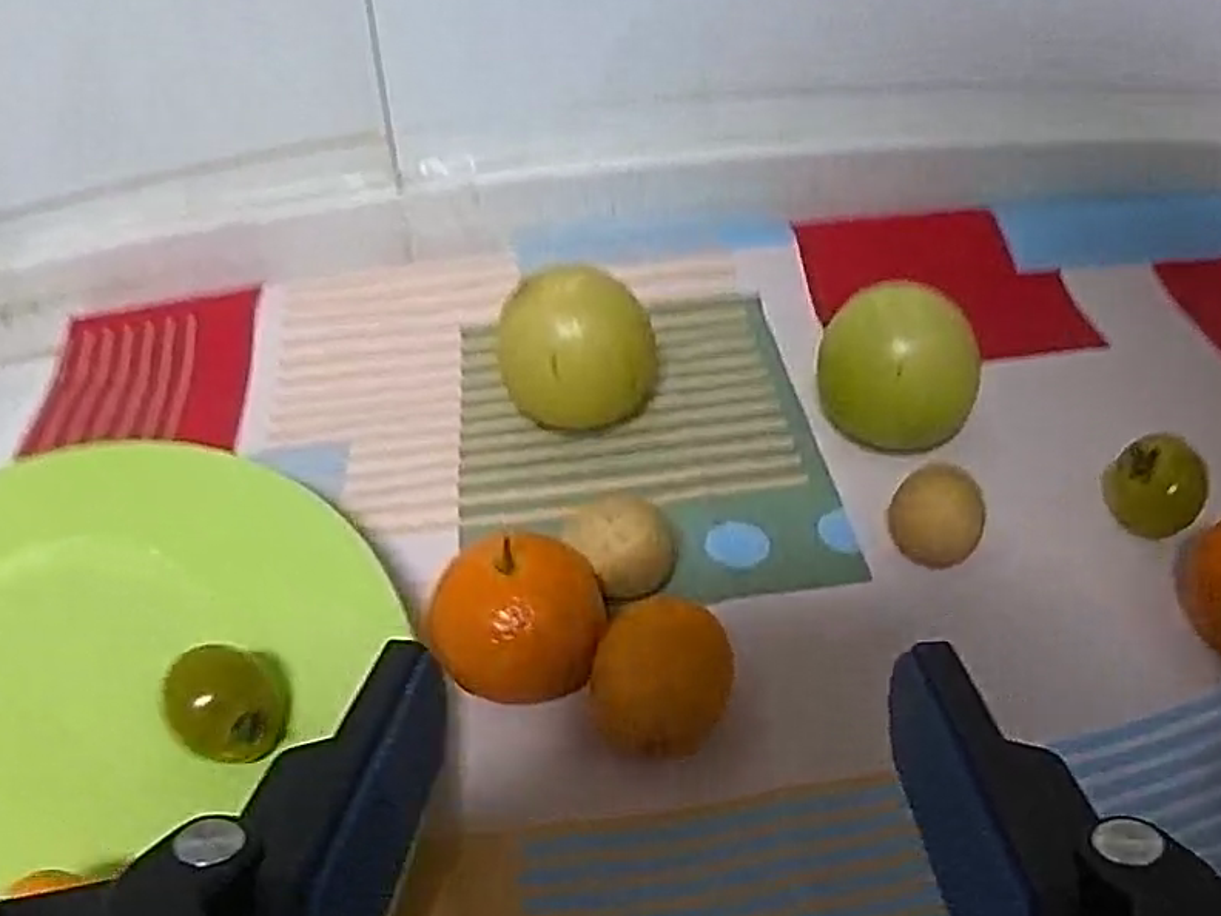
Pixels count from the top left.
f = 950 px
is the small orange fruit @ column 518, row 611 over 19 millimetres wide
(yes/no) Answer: yes
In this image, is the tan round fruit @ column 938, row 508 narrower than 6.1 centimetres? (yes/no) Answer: yes
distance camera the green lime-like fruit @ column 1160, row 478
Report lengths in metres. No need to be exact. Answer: around 0.24 metres
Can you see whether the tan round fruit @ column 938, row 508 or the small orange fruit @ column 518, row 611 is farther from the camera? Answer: the tan round fruit
